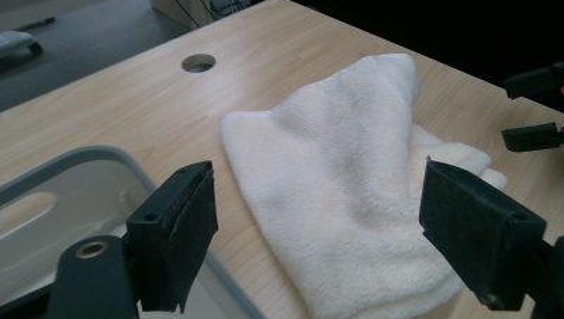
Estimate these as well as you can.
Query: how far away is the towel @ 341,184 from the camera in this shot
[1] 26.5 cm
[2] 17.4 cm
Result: 1
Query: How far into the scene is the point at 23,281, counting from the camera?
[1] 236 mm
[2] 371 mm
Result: 1
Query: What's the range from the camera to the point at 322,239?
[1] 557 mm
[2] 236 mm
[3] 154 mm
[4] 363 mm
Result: 2
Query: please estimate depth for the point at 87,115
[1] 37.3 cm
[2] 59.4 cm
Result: 1
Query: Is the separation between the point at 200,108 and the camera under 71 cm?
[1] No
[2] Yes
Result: 2
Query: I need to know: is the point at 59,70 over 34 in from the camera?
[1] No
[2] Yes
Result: 2
